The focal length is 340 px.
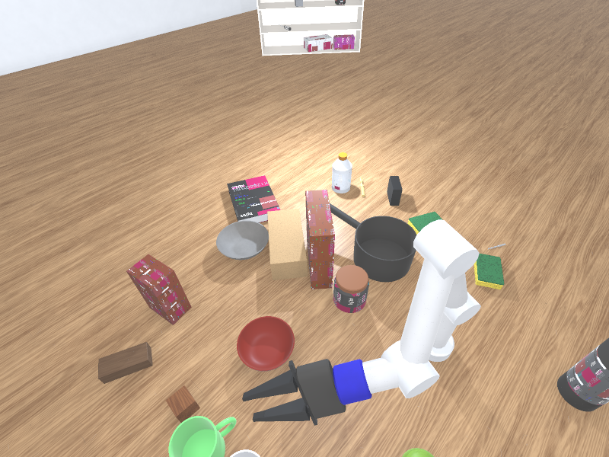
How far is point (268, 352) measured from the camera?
79.3 cm

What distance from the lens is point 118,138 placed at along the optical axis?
5.054 ft

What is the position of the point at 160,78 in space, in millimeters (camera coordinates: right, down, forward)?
(-876, -913, 2050)

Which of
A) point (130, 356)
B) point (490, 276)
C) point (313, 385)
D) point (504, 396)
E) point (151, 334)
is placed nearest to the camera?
point (313, 385)

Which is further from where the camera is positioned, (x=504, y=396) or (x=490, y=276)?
(x=490, y=276)

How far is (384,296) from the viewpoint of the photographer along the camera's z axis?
0.898 metres

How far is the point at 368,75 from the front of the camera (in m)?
1.994

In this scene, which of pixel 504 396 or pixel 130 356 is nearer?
pixel 504 396

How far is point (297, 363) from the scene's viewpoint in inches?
30.55

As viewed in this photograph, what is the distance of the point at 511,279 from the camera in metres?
0.925

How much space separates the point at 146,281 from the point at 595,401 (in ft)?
3.121

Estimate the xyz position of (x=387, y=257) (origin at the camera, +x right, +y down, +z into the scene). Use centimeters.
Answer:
(24.2, 8.6, 98.8)

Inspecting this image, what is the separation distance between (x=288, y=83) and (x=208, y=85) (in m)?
0.457

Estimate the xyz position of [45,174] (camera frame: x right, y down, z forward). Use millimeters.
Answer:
(-1038, -218, 1351)

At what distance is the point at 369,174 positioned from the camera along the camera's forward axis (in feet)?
4.237

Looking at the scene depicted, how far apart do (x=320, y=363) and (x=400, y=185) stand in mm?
745

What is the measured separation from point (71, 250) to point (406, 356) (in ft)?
3.400

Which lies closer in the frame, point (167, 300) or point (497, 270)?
point (167, 300)

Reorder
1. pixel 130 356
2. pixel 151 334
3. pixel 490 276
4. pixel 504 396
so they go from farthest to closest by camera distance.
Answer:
pixel 490 276
pixel 151 334
pixel 130 356
pixel 504 396

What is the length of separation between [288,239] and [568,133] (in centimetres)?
136.5

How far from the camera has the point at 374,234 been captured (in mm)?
1031

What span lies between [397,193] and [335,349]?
0.568m

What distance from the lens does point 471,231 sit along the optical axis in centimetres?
106.1
